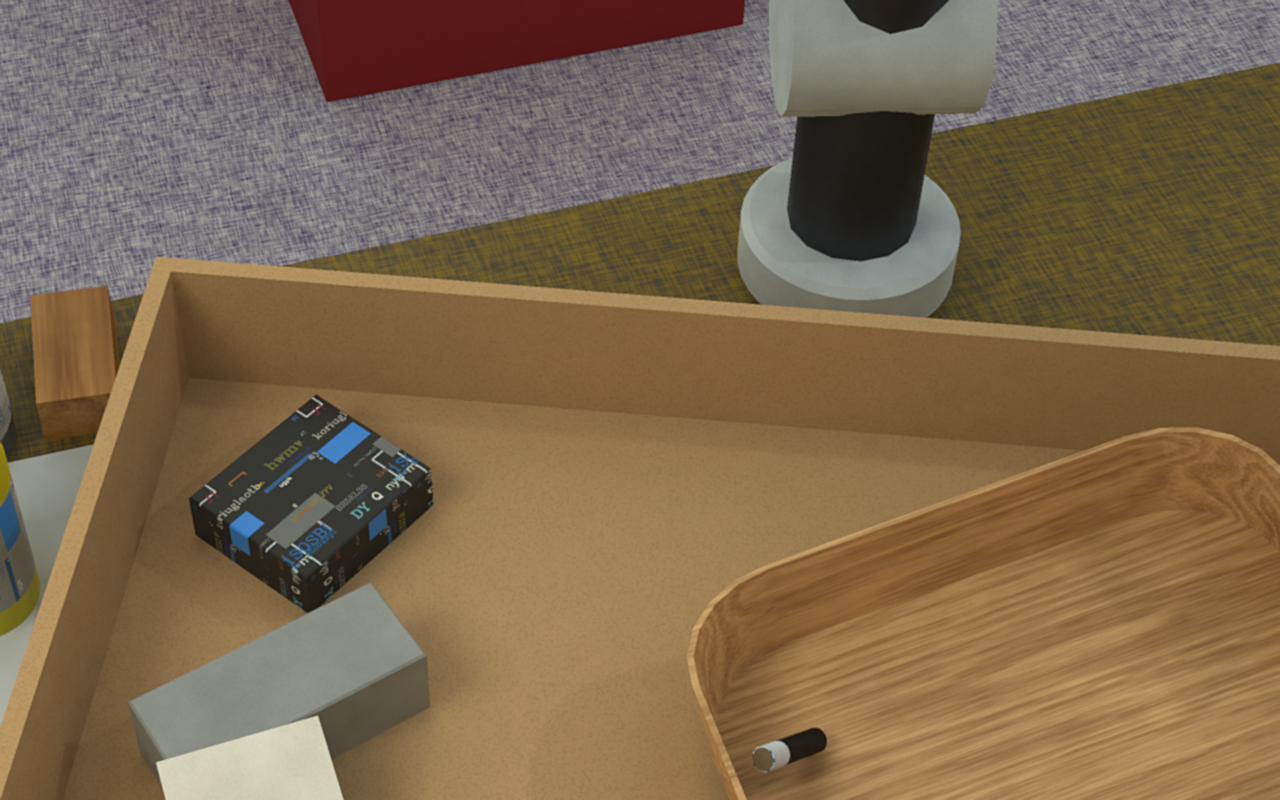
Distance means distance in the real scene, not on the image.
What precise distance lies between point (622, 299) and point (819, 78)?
134 millimetres

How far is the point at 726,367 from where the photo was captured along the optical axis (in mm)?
1028

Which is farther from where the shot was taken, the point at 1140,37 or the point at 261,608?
the point at 1140,37

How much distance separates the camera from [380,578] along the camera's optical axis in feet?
3.23

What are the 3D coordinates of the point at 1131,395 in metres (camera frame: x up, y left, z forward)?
(0.002, -0.229, 1.020)

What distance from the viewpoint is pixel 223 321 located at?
3.386ft

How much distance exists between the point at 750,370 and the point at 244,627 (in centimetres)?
26.1

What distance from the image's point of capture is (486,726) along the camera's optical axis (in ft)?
3.06

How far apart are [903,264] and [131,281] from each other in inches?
45.18

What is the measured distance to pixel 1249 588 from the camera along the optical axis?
923 millimetres

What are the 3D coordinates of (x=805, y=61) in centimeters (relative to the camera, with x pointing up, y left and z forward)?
(15.2, -7.4, 98.2)

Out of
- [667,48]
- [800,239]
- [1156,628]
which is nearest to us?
[1156,628]

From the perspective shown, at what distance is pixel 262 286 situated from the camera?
1013 mm

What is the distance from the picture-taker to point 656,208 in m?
1.16

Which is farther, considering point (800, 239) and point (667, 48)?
point (667, 48)

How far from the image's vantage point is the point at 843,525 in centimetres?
101.4

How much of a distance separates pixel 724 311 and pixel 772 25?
14.6cm
